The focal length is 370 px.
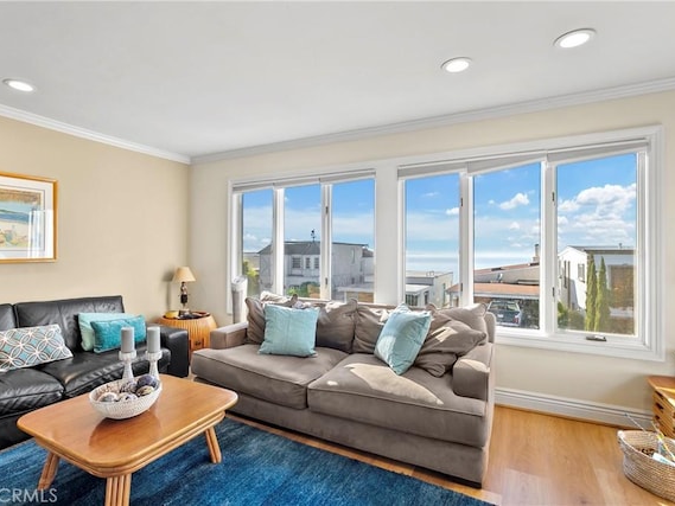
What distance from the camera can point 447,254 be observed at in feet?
11.3

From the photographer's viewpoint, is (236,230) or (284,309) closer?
(284,309)

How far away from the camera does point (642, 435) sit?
7.61 feet

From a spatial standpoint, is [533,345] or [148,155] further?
[148,155]

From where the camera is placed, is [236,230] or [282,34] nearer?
[282,34]

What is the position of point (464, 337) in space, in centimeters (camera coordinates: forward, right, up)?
(255, 86, -58)

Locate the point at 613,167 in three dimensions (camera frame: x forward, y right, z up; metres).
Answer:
(2.93, 2.12, 0.66)

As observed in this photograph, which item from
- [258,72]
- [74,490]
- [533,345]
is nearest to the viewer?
[74,490]

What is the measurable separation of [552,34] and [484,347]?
76.3 inches

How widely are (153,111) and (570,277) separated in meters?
3.75

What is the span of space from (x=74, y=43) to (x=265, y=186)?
7.53 feet

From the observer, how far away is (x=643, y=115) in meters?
2.77

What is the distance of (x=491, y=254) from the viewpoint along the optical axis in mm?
3312

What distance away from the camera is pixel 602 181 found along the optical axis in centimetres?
296

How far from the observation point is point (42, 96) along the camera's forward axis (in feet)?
8.99

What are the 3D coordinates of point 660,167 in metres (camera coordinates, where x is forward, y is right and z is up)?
(2.70, 2.27, 0.60)

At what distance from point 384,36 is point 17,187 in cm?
321

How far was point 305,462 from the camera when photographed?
222cm

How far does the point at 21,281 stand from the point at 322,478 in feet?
9.92

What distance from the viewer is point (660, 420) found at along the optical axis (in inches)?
99.4

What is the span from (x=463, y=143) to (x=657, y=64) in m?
1.29

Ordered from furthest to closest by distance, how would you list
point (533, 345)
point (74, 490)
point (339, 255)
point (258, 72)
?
point (339, 255) > point (533, 345) > point (258, 72) > point (74, 490)

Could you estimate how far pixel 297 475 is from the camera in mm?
2087
